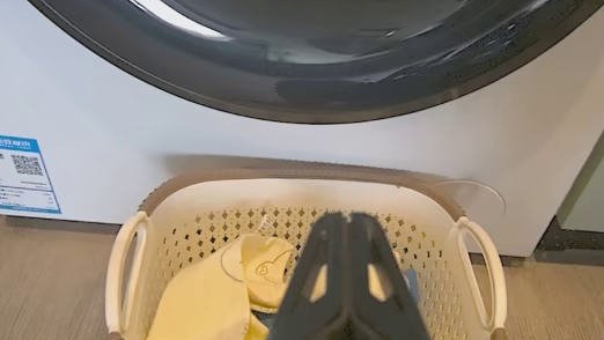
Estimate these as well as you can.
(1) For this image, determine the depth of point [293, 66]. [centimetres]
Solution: The depth is 42.1 cm.
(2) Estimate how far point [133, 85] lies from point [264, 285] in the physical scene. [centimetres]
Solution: Around 20.7 cm, point to point.
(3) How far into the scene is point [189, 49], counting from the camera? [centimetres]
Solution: I'd estimate 42.3 cm.
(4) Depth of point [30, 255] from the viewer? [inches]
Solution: Approximately 25.4 in.
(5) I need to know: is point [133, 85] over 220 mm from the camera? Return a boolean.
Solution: True
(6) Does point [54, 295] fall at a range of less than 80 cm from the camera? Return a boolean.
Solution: True
